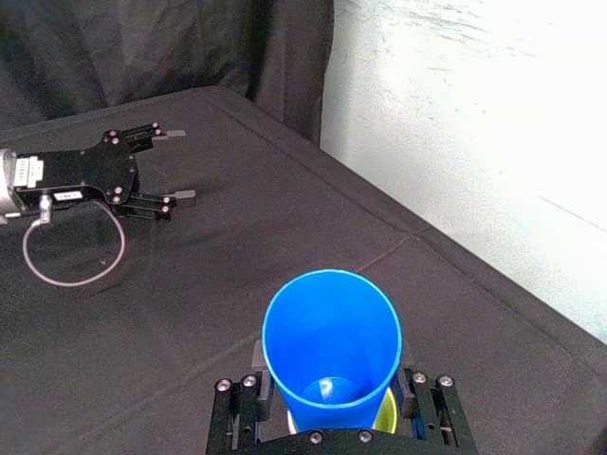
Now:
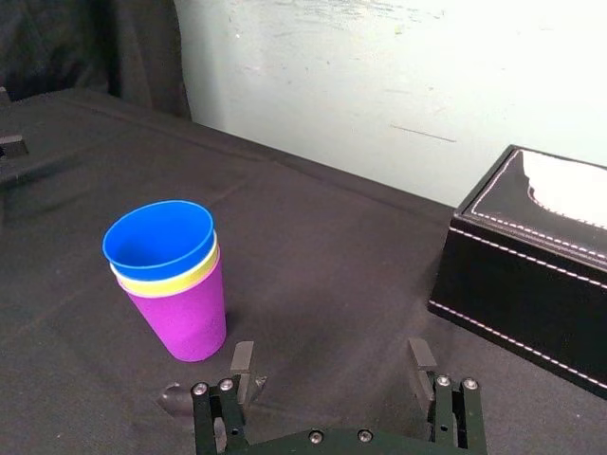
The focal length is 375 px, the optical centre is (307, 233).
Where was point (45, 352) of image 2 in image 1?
[190, 425]
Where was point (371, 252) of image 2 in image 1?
[521, 396]
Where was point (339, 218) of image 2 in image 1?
[485, 335]
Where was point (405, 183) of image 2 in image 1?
[536, 257]
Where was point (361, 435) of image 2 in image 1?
on the gripper
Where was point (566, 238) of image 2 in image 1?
out of view
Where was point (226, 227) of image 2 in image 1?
hidden
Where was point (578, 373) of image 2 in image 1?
out of view
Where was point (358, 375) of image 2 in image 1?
out of view
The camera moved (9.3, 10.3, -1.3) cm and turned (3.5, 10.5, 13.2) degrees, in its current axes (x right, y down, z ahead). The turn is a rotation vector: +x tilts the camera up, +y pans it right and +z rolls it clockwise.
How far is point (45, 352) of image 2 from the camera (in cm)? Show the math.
Same point in image 1: (190, 425)
Lens distortion: small
With the camera's turn undone = (190, 425) rotated by (-3.5, -10.5, -13.2) degrees = (160, 502)
Parallax in y = 502 - 352 = 150 px
Pixels from centre = 502 - 233 = 269 px
Depth = (focal length × move down - pixels from centre × move ahead) / parallax = (375 × 10.3 - 269 × (-1.3)) / 150 = (3862.5 - (-349.7)) / 150 = 4212.2 / 150 = 28.1 cm
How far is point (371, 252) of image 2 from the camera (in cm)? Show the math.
Same point in image 1: (521, 396)
Lens distortion: small
With the camera's turn undone = (521, 396) rotated by (-3.5, -10.5, -13.2) degrees = (473, 365)
Parallax in y = 365 - 252 = 113 px
Pixels from centre = 365 - 233 = 132 px
Depth = (focal length × move down - pixels from centre × move ahead) / parallax = (375 × 10.3 - 132 × (-1.3)) / 113 = (3862.5 - (-171.6)) / 113 = 4034.1 / 113 = 35.7 cm
